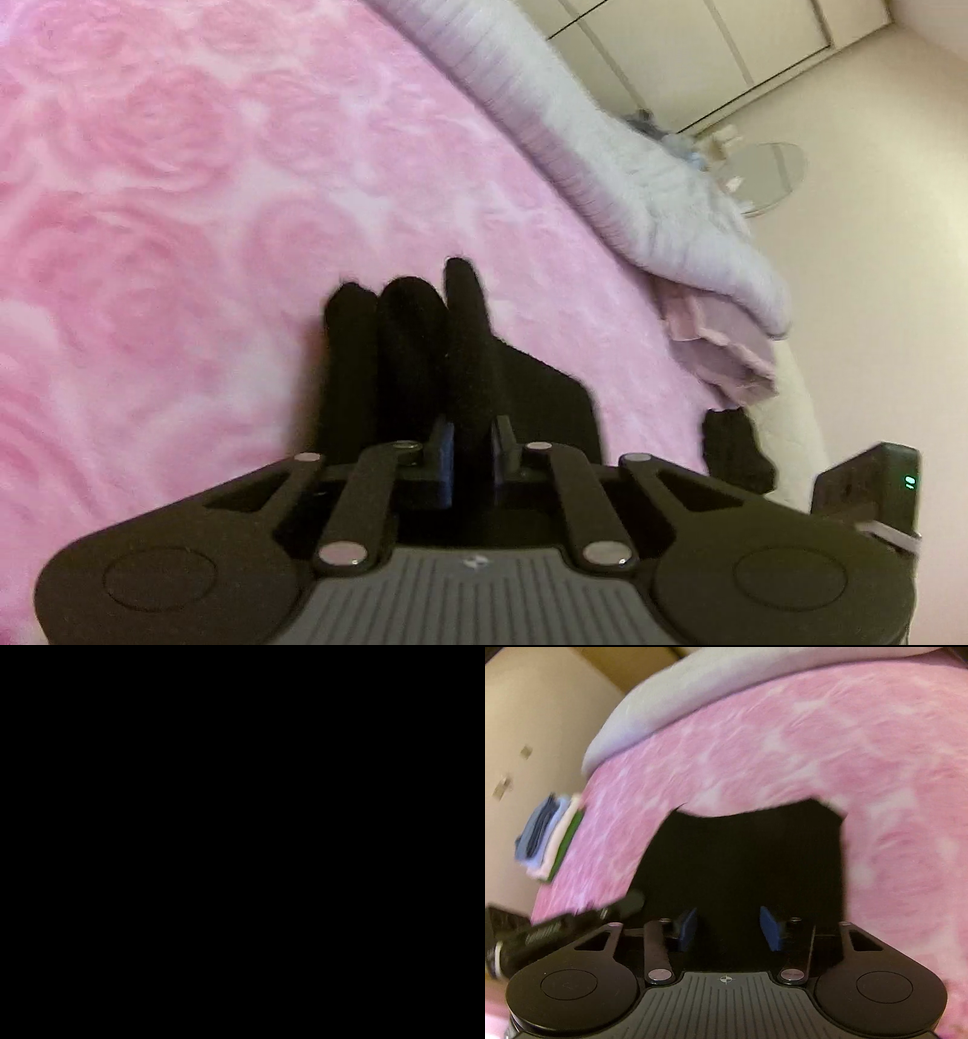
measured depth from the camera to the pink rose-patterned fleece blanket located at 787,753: 12.6 inches.
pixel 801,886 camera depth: 7.0 inches.
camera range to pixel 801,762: 11.7 inches.
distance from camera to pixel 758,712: 16.3 inches.
